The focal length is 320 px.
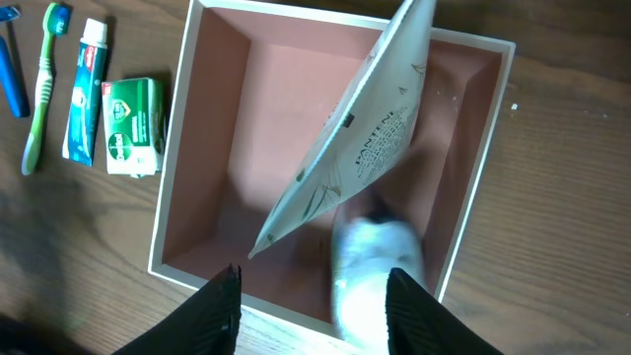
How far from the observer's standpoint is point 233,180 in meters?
0.304

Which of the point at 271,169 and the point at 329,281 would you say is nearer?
the point at 329,281

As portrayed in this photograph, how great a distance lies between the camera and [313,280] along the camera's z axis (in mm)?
265

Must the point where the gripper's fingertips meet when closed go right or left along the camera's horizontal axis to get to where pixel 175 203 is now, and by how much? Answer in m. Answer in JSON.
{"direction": "left", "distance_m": 0.105}

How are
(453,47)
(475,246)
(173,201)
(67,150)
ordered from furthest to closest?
(67,150) → (475,246) → (173,201) → (453,47)

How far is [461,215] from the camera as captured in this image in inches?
6.85

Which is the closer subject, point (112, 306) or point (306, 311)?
point (306, 311)

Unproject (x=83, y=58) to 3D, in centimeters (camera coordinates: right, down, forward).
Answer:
(-21.9, -11.2, 30.3)

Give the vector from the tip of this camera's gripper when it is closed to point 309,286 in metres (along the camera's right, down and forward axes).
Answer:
(-0.003, 0.053, 0.159)

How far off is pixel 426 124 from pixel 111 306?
1.237ft

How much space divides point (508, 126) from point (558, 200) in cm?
6.9

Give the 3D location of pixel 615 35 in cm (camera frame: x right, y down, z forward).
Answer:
(21.7, -10.0, 22.7)

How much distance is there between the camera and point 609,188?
0.777 feet

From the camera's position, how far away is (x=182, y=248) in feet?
0.854

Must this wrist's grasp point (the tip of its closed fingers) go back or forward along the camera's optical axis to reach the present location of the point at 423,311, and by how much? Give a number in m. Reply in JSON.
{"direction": "back", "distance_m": 0.026}

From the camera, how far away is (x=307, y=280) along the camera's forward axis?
26.4 centimetres

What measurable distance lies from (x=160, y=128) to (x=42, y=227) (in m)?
0.204

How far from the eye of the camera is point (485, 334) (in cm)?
26.7

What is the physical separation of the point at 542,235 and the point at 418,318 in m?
0.243

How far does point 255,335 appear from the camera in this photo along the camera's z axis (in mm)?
313

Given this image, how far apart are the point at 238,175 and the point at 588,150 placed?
11.22 inches

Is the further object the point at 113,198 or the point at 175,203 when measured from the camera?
the point at 113,198

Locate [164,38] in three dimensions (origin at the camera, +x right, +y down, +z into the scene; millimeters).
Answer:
(-143, -132, 305)

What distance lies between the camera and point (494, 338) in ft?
0.870

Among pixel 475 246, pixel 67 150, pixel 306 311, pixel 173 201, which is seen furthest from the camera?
pixel 67 150

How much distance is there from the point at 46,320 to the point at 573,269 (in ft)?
1.778

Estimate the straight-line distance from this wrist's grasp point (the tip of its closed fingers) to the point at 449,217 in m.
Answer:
0.133
